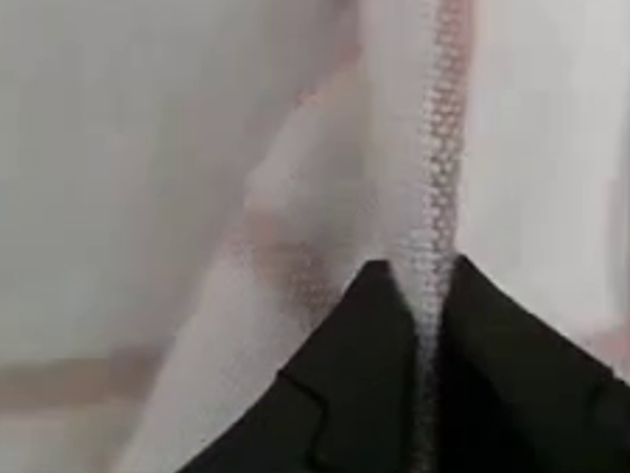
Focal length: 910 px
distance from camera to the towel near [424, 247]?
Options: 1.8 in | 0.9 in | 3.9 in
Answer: 3.9 in
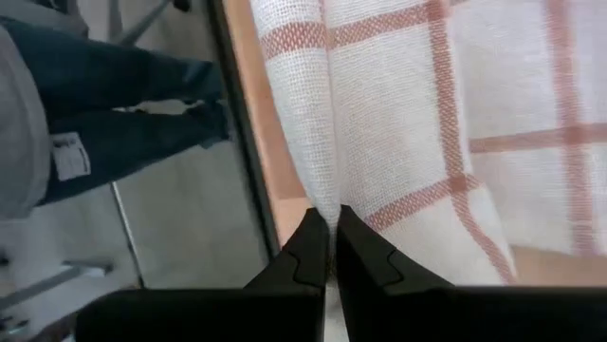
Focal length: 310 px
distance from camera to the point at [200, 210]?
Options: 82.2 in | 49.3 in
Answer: 49.3 in
